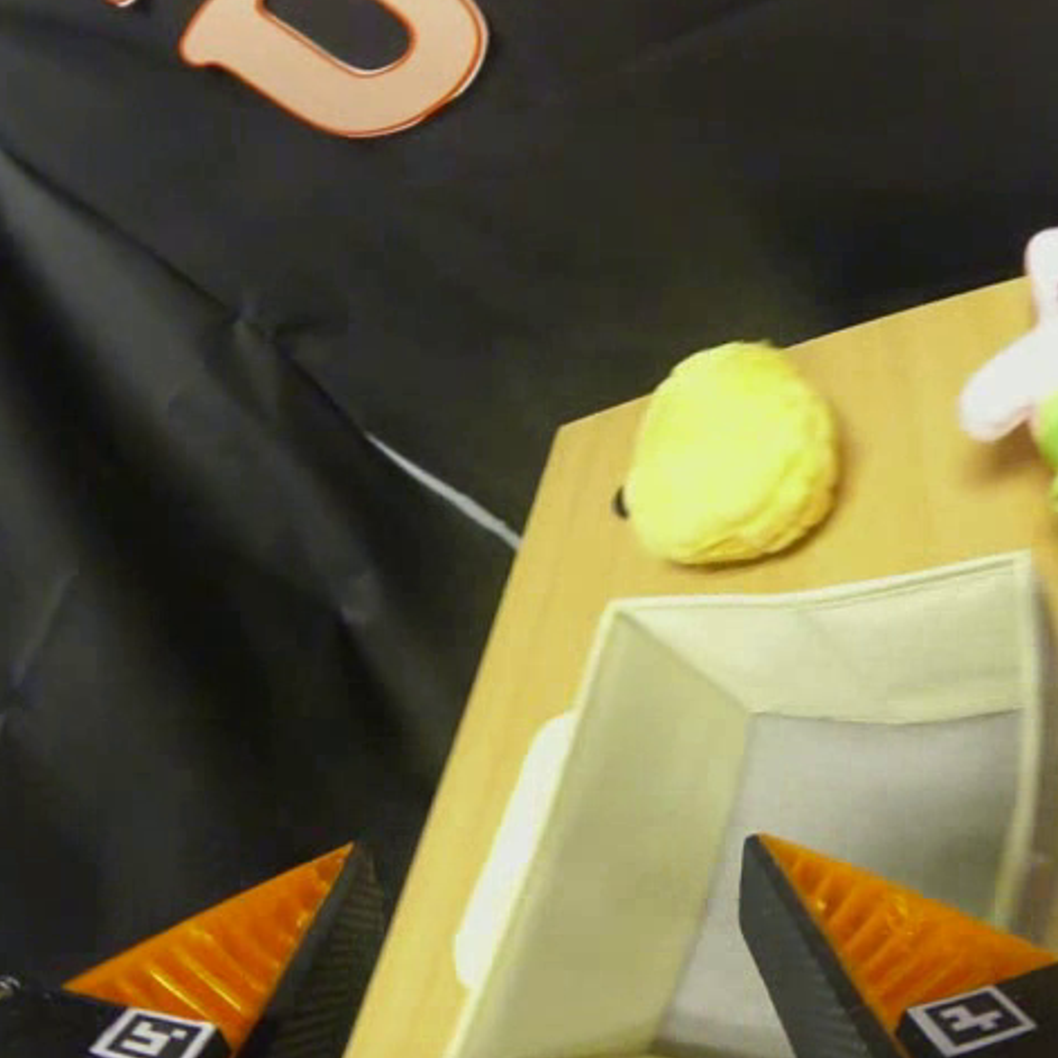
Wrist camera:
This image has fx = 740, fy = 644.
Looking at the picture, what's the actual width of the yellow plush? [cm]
That'd be about 13.6cm.
